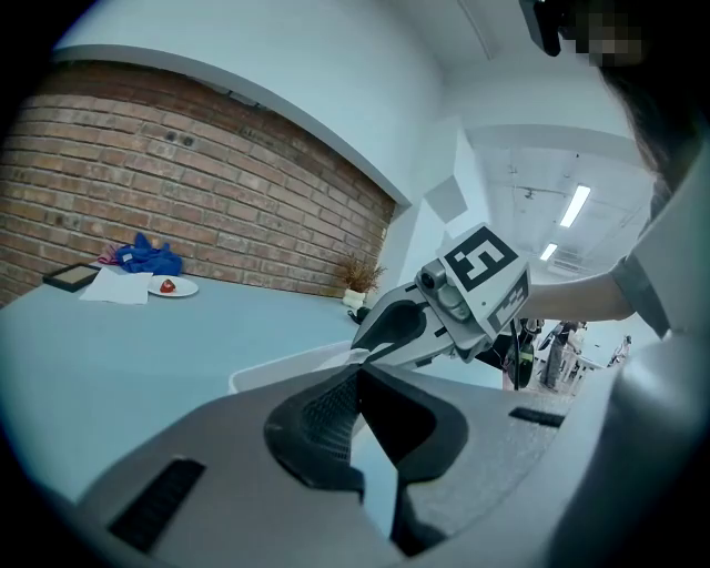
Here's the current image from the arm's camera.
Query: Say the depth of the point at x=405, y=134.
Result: Close to 75.9 cm.
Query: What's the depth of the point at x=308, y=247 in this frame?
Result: Maybe 73.8 cm.
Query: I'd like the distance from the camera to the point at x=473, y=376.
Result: Its depth is about 40.0 cm.
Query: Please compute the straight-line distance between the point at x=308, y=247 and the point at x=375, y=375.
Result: Best guess: 71.9 cm.
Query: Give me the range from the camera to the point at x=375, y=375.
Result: The point at x=375, y=375 sits about 9.0 cm away.
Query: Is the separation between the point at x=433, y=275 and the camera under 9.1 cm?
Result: no
